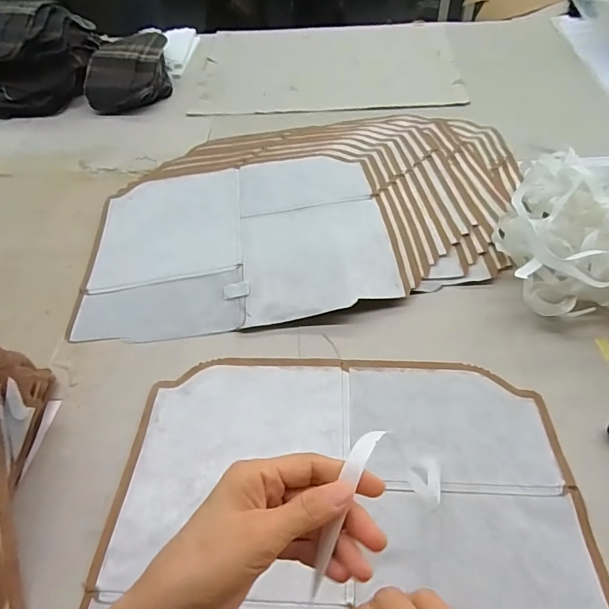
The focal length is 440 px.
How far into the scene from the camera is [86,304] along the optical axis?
1.882ft

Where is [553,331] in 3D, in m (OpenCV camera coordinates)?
(0.289, 0.032, 0.509)

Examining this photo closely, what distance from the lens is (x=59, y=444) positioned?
0.46 m

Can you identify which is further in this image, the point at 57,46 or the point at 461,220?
the point at 57,46

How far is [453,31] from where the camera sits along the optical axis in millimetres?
1062

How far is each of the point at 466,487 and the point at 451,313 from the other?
0.676 feet

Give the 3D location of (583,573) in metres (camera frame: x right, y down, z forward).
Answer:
(0.225, 0.217, 0.354)

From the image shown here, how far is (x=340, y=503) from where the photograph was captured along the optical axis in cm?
24.7

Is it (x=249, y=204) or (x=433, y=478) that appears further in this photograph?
(x=249, y=204)

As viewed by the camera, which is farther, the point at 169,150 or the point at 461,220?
the point at 169,150

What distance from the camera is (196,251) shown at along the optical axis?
60.3 centimetres

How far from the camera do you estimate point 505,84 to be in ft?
2.95

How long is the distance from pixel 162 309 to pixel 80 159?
429 millimetres

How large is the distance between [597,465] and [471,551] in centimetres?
14.7

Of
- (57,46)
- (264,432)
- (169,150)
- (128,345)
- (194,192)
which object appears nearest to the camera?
(264,432)

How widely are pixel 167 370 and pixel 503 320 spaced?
39.8cm

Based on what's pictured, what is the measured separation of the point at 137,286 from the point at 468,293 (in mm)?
426

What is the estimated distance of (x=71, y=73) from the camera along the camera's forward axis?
0.92 m

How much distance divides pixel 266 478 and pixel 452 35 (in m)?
1.15

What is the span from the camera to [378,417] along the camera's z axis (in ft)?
1.46

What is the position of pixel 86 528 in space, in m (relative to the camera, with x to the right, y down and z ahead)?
(-0.198, 0.203, 0.397)

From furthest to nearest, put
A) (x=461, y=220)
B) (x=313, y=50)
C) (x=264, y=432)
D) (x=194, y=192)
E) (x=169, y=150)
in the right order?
(x=313, y=50) → (x=169, y=150) → (x=194, y=192) → (x=461, y=220) → (x=264, y=432)

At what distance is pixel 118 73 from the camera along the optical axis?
88.8 centimetres
